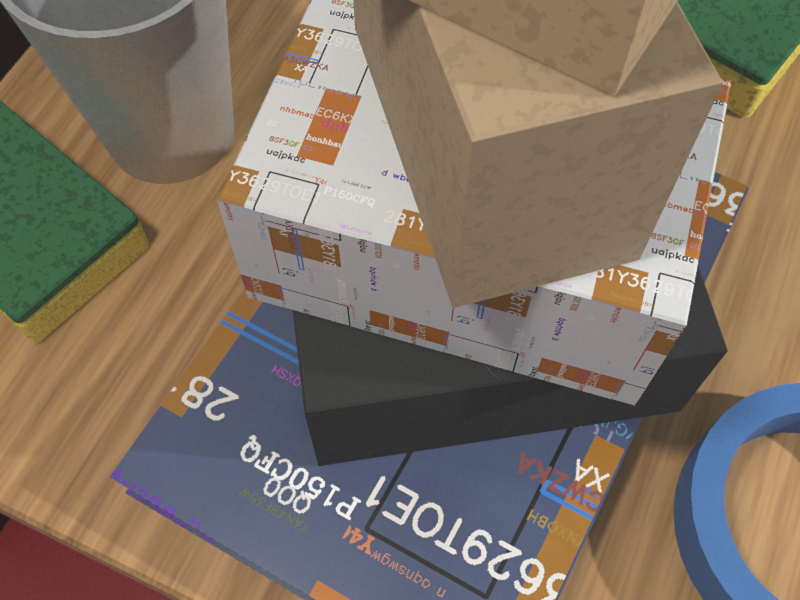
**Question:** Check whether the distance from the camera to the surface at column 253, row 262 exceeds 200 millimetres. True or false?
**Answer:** True.

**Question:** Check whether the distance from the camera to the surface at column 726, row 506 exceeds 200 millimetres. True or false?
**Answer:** True.

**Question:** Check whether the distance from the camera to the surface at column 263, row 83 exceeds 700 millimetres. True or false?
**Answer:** False.

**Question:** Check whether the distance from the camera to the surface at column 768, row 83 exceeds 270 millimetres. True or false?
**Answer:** True.

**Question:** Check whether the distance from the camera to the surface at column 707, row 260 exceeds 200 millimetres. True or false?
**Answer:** True.

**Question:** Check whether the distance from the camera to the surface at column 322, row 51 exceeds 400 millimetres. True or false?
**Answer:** False.

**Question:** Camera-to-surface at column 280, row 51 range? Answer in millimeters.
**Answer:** 451 millimetres.

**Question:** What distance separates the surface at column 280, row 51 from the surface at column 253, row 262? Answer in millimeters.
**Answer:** 207 millimetres.

